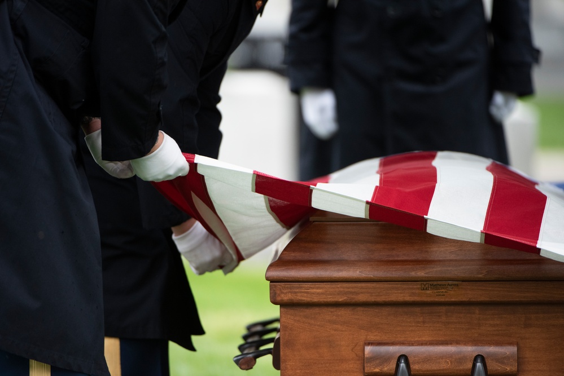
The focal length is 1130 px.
what is distance of the white glove @ (204,251) to the camera
(Unit: cm)
293
How wide should I open the fingers to get around the white glove @ (204,251)? (Unit: cm)
10
